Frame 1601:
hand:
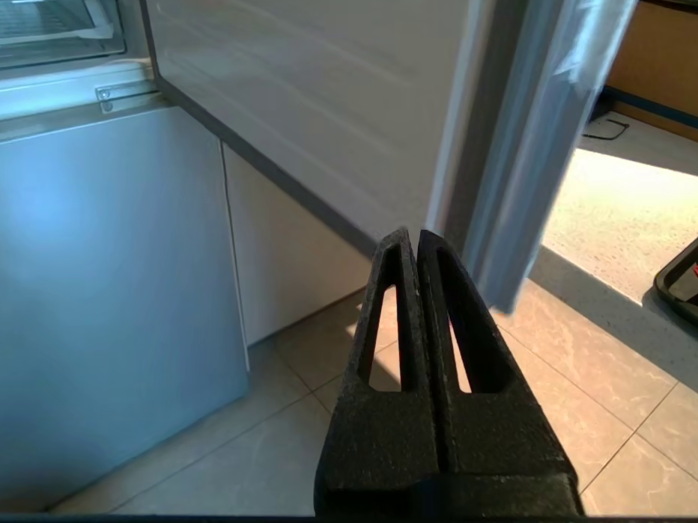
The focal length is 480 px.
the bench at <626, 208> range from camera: 46.4 cm
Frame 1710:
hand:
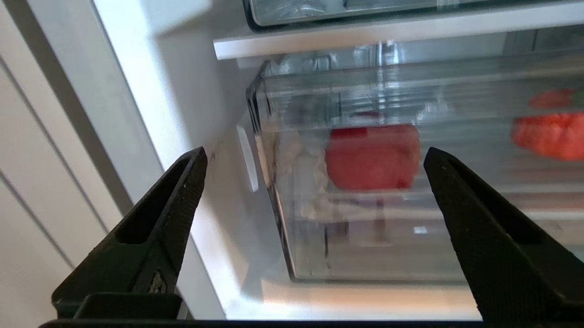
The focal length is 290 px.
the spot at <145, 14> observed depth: 12.7 cm
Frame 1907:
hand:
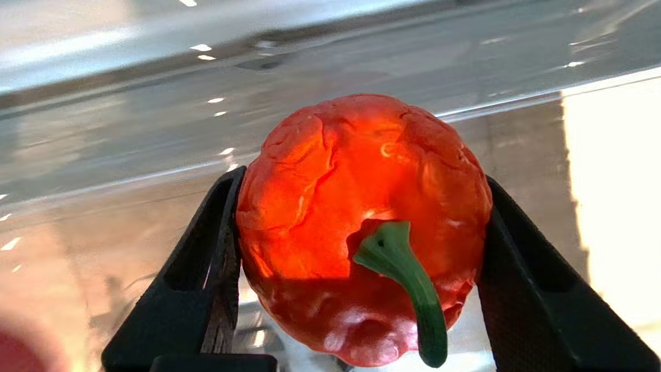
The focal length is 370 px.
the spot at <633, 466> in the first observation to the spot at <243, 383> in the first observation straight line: 94.7 cm
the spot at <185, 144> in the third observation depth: 23.2 cm
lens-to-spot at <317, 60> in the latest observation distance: 22.6 cm
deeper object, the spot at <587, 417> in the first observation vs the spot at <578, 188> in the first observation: the spot at <587, 417> in the first observation
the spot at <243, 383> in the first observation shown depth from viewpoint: 116.9 cm
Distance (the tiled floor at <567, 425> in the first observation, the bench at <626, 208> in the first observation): 89.4 cm
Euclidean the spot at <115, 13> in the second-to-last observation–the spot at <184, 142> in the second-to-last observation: 6.4 cm
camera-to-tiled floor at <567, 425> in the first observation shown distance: 117.8 cm
